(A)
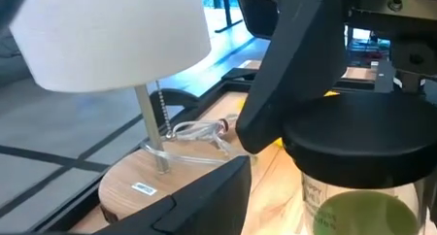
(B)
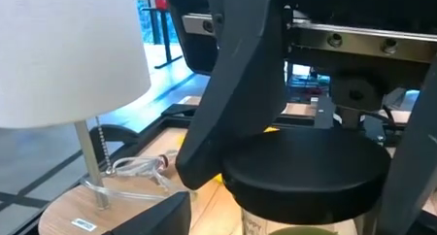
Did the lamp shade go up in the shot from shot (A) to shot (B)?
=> no
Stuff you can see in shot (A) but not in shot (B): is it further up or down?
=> down
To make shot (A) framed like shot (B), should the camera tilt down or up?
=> up
